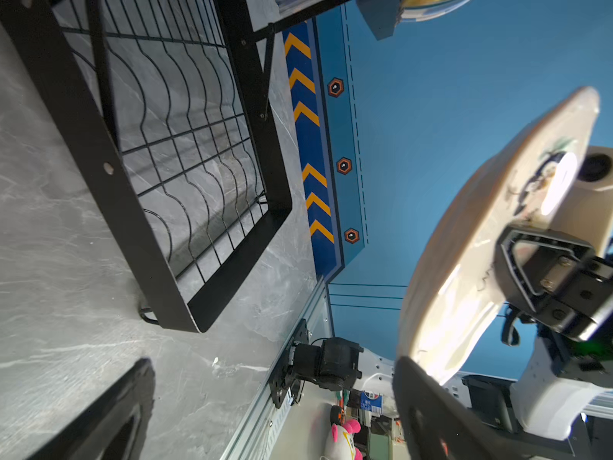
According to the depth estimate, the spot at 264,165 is 440 mm from the camera.
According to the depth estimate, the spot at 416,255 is 765 mm from the camera.
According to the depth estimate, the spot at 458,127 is 654 mm from the camera.
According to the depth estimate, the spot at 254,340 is 452 mm from the camera.
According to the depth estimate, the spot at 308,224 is 755 mm from the camera.
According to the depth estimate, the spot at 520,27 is 575 mm from the camera.
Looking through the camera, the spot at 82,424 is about 58 mm away.
